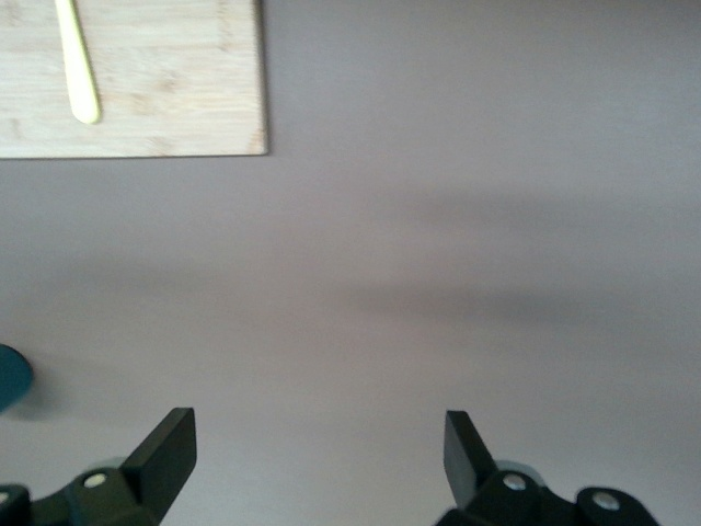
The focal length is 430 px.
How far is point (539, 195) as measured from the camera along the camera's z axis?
0.404 metres

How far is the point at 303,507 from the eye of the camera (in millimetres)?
533

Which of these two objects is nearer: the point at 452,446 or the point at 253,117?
the point at 452,446

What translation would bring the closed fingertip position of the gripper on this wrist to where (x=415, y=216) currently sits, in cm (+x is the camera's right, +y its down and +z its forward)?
(7.2, -10.7, 25.2)

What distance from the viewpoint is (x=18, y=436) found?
0.521 m

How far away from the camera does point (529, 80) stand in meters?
0.374

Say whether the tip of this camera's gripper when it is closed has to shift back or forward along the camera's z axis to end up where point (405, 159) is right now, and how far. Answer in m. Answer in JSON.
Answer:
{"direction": "forward", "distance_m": 0.236}

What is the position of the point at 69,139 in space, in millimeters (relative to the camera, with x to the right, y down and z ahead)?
(-269, -118, 398)

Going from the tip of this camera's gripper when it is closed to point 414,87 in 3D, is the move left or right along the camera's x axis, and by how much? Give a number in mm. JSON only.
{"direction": "right", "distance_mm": 66}

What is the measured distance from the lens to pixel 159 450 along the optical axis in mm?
121

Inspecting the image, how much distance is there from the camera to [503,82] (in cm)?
37.6

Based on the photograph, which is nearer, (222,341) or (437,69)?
(437,69)

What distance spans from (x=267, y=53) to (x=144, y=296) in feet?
0.920

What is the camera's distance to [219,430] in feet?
1.651

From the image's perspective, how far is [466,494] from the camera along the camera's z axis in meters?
0.120

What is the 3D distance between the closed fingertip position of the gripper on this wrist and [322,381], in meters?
0.322

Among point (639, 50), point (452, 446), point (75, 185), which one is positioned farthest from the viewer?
point (75, 185)

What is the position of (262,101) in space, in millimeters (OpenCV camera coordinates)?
(-83, -148, 384)

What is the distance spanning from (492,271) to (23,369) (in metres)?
0.536

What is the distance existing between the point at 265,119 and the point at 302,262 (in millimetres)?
142

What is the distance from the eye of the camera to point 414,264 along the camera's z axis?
0.431 m

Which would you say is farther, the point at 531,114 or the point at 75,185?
the point at 75,185

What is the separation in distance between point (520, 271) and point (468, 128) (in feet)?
0.496

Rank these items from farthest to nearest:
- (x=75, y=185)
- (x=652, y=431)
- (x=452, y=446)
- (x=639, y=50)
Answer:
(x=652, y=431), (x=75, y=185), (x=639, y=50), (x=452, y=446)

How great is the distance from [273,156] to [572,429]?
0.444 m

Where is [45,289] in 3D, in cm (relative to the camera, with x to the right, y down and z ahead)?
(-33.7, 2.8, 45.9)

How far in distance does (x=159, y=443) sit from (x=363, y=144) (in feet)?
1.075
